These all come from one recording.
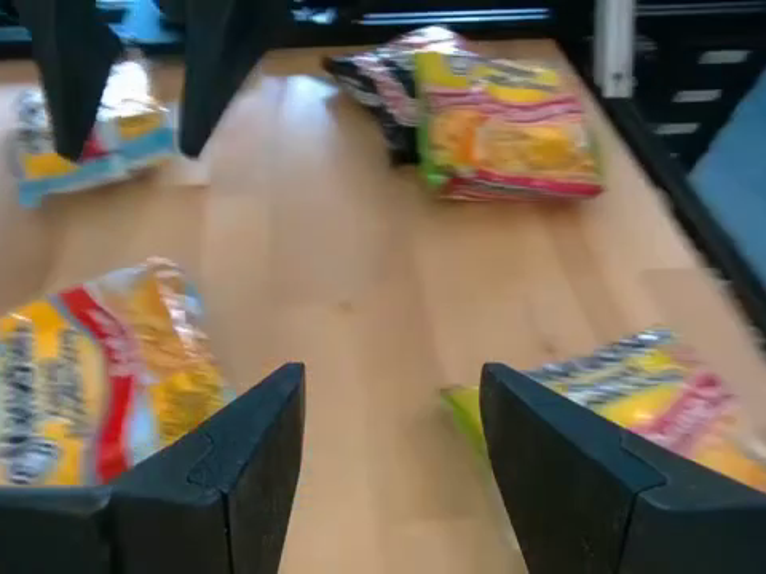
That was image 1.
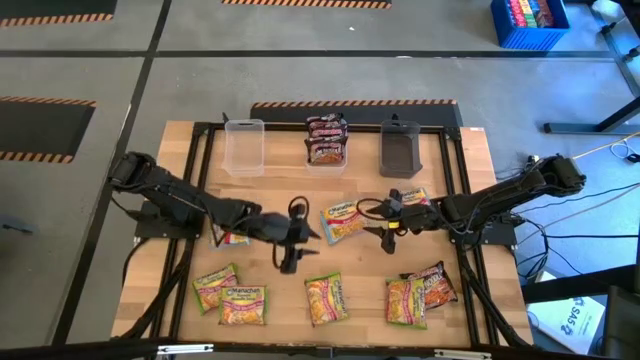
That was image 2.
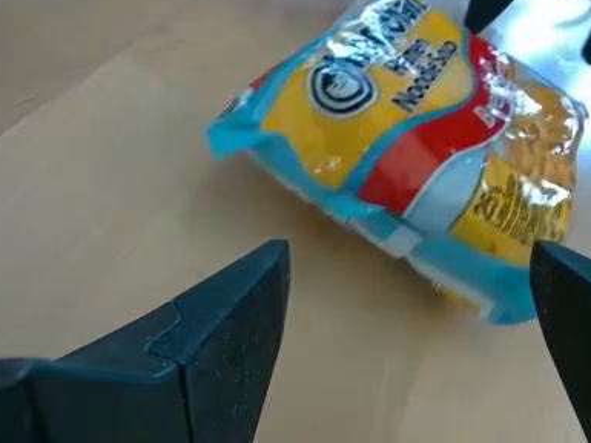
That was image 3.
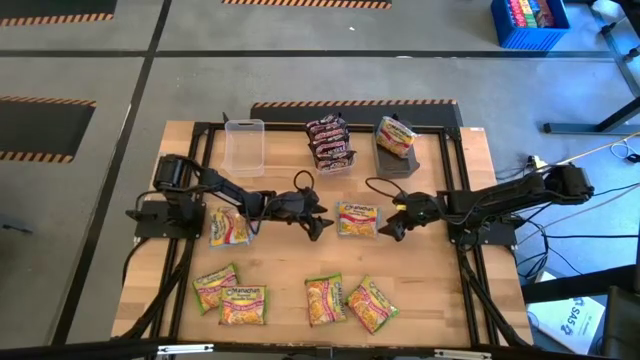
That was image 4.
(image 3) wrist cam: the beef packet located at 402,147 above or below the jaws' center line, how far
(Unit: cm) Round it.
up 1

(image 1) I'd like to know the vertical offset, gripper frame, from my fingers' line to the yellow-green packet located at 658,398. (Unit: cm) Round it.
down 7

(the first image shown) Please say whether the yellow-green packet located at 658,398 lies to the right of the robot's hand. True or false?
true

